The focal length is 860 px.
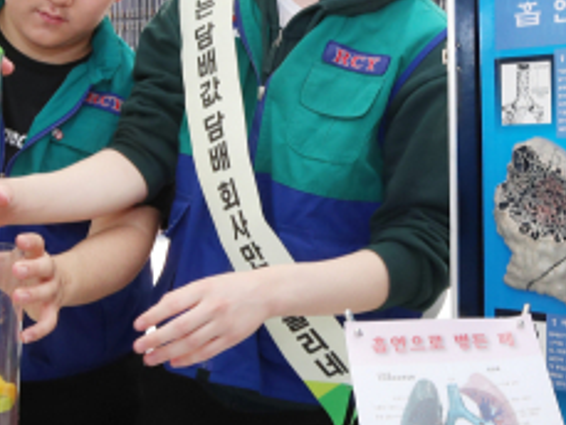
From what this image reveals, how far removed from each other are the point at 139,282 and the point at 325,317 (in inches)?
21.0

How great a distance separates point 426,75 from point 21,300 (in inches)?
22.6

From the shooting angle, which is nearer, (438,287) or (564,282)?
(564,282)

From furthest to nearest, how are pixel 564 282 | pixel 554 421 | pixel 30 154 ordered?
pixel 30 154, pixel 564 282, pixel 554 421

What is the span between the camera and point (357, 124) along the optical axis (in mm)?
1152

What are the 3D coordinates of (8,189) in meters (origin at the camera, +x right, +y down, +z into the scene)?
(-0.34, -0.03, 1.08)

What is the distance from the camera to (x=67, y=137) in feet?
4.77

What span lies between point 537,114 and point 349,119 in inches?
13.6

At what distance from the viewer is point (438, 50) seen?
1.15 metres

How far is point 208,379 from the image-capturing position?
127 centimetres

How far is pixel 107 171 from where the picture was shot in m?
1.21

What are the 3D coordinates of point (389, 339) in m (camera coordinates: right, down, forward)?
(0.09, 0.11, 0.70)

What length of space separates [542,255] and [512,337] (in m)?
0.15

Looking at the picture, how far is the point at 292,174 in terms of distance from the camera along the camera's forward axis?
1.19 m

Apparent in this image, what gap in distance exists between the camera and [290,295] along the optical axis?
0.93 meters

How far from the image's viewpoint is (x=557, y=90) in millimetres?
836

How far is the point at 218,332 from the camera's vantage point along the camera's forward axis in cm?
86

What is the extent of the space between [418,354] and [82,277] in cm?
64

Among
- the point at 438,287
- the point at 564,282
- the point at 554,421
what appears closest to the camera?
the point at 554,421

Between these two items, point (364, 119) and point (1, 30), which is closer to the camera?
point (364, 119)

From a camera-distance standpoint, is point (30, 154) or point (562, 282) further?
point (30, 154)

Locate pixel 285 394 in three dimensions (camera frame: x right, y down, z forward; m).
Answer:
(0.00, 0.27, 1.25)

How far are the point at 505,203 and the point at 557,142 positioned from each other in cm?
8
